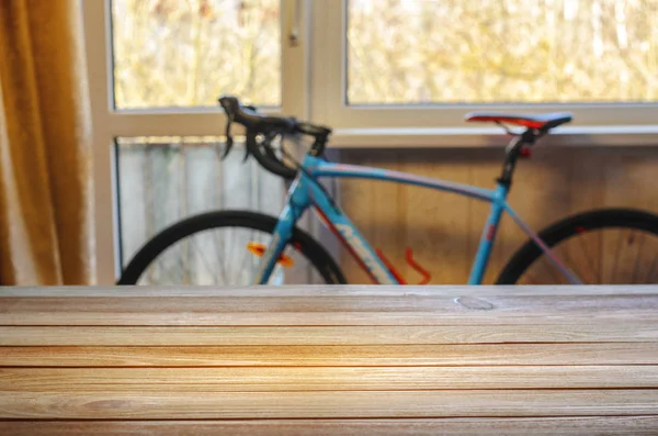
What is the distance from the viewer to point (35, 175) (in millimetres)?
1729

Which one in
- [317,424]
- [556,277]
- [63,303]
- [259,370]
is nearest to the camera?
[317,424]

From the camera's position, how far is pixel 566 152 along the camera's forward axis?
1811 mm

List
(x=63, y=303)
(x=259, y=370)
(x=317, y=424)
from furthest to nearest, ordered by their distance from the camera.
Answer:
(x=63, y=303) → (x=259, y=370) → (x=317, y=424)

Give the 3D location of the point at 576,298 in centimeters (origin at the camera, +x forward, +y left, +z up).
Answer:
(107, -42, -14)

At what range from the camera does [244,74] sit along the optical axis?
191 cm

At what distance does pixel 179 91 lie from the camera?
1.93m

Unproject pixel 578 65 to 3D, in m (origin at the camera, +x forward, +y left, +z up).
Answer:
(1.87, -0.74, 0.45)

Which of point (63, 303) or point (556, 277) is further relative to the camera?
point (556, 277)

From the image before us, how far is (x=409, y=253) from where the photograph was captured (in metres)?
1.71

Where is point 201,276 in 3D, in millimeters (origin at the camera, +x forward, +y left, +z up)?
(1975, 399, -181)

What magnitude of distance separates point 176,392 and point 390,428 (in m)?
0.24

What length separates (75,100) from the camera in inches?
68.0

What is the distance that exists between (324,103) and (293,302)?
0.95 meters

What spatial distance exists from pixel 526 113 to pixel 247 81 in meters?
0.84

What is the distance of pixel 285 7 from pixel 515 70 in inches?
27.6

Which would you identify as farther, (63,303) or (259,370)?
(63,303)

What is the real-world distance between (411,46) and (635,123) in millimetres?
690

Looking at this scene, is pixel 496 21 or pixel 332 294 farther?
pixel 496 21

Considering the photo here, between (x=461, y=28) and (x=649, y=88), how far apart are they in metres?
0.59

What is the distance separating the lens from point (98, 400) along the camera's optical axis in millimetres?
668

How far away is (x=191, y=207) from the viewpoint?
6.36 ft

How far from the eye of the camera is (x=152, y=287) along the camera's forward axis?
1.15 meters
